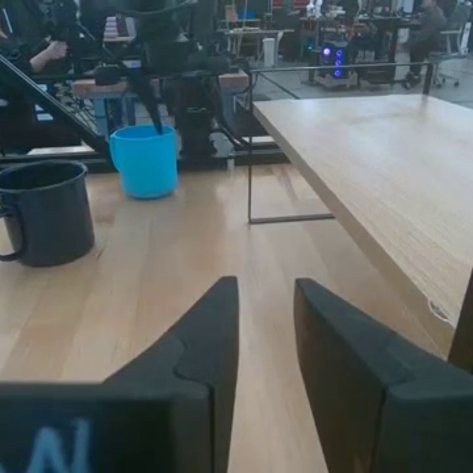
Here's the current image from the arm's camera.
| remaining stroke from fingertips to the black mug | 0.315 metres. |
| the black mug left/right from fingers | 0.190 metres to the left. |
